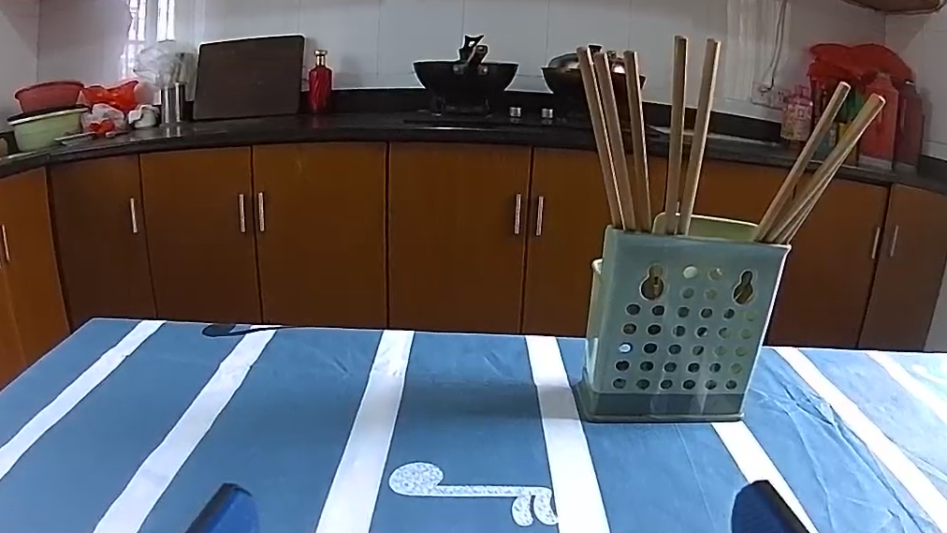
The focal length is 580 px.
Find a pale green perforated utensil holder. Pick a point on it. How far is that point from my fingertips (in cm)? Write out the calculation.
Where the fingertips would meet: pixel (497, 481), depth ≈ 13.1 cm
Pale green perforated utensil holder: pixel (678, 309), depth ≈ 38.3 cm
Ahead = object depth − fingertip depth = 38.3 − 13.1 = 25.2 cm
Right of the fingertips ≈ 12.5 cm
Down from the fingertips ≈ -5.0 cm
Total distance = √(ahead² + right² + down²) = √(25.2² + 12.5² + (-5.0)²) = 28.6 cm
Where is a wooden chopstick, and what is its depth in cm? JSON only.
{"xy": [689, 203], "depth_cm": 33.8}
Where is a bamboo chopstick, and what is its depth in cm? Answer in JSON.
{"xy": [871, 111], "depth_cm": 28.9}
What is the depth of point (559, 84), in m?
1.63
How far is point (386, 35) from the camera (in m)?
1.82
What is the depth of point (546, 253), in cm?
156.7
